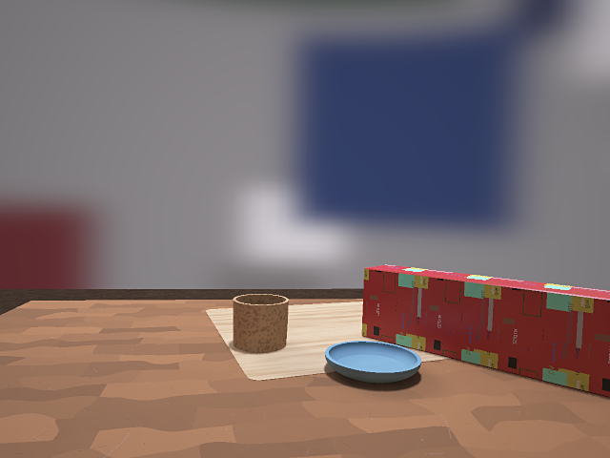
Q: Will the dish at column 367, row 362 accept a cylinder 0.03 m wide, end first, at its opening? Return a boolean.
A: True
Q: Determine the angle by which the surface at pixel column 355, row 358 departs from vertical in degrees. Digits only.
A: 88
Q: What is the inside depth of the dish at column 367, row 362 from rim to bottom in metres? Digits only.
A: 0.01
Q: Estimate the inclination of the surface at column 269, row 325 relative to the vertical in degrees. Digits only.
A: 1
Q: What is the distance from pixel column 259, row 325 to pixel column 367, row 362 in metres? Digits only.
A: 0.09
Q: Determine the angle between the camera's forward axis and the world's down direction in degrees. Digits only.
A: 88
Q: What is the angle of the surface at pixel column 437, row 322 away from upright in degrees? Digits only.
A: 0
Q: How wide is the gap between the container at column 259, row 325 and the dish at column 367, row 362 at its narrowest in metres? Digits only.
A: 0.05
